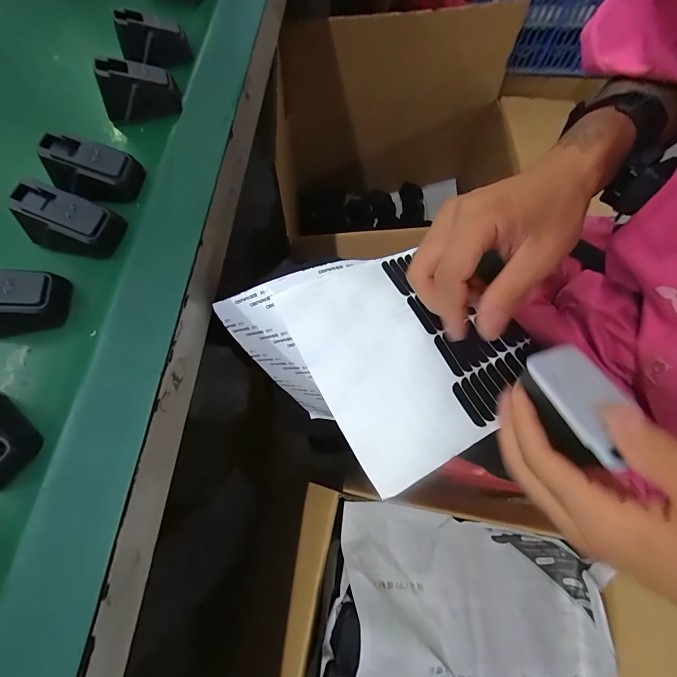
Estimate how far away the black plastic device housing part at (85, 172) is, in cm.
29.2
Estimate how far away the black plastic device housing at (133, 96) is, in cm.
33.4
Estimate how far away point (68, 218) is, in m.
0.255
